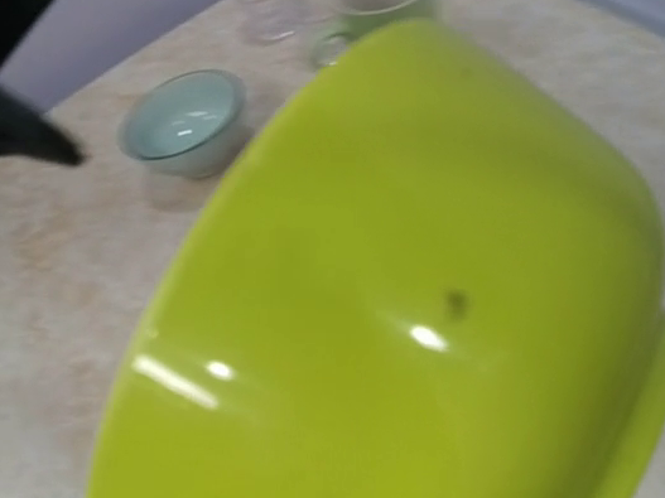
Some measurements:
Q: I need to know which of the surface at column 236, row 35 and the surface at column 375, row 474 is farther from the camera.
A: the surface at column 236, row 35
Q: Quick one: depth of the surface at column 304, row 479?
A: 6.1 centimetres
Q: Is it the surface at column 401, row 422 or the surface at column 39, row 417 that's closer to the camera?
A: the surface at column 401, row 422
Q: what depth is the surface at column 76, row 154 at
A: 13.0 centimetres
Q: The surface at column 264, row 230: more than 10 centimetres from the lens or not? (Y/N)
A: N
Q: how far is the surface at column 375, row 474 from the surface at column 304, row 479 in real life
A: 0.7 centimetres
Q: What is the Euclidean distance between the surface at column 401, row 422 and the surface at column 76, row 154?
A: 10.0 centimetres
